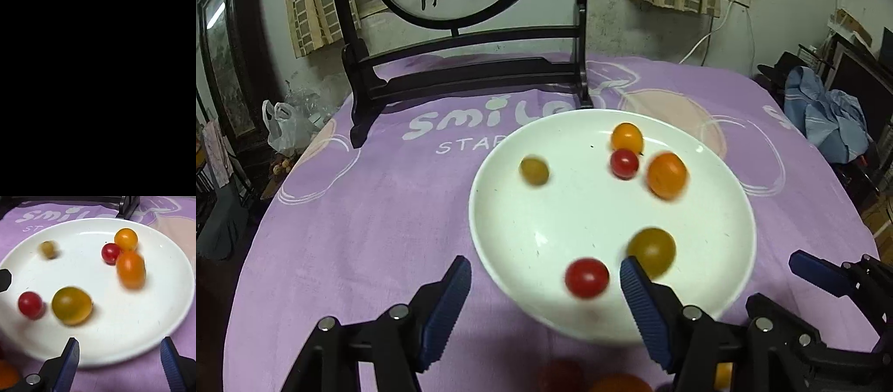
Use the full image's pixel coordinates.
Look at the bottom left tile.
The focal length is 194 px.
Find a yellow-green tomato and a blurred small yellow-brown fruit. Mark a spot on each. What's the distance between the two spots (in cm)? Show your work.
Yellow-green tomato: pixel (72, 305), depth ≈ 18.1 cm
Blurred small yellow-brown fruit: pixel (47, 249), depth ≈ 26.5 cm
Difference across the image ≈ 9.8 cm
Depth difference = 26.5 - 18.1 = 8.4 cm
Distance = √(difference across the image² + depth difference²) = √(9.8² + 8.4²) = 12.9 cm
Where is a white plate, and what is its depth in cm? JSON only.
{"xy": [149, 339], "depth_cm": 16.9}
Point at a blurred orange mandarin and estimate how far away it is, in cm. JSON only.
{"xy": [130, 270], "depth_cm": 21.8}
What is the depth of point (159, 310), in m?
0.214
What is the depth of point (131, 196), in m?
0.362
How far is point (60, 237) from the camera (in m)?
0.301
